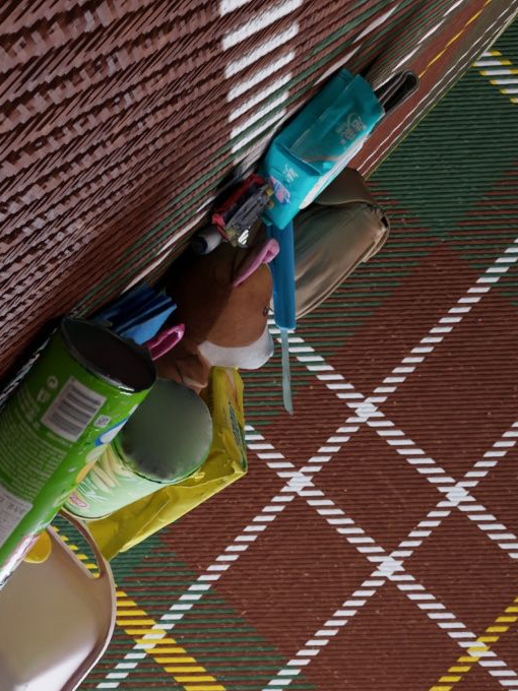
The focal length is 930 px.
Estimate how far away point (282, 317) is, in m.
0.812
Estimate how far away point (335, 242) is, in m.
0.884
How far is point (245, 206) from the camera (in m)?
0.694
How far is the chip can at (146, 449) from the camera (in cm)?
69.8
